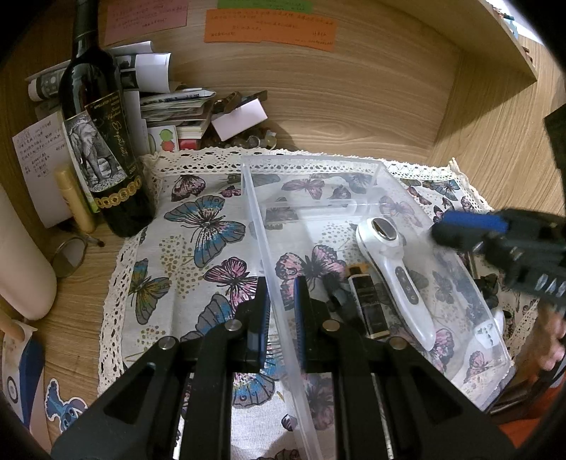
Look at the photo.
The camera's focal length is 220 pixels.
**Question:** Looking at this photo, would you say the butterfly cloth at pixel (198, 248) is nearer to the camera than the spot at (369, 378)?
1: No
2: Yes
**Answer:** 1: No

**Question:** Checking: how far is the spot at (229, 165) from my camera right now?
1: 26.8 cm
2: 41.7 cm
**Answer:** 1: 26.8 cm

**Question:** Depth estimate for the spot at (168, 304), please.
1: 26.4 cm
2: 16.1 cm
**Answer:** 2: 16.1 cm

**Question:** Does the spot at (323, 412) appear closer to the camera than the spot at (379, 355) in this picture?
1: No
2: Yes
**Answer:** 1: No

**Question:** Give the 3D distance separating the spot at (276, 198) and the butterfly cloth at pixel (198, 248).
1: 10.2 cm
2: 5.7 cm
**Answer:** 1: 10.2 cm

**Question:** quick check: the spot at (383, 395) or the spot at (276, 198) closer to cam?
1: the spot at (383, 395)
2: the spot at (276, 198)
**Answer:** 1: the spot at (383, 395)

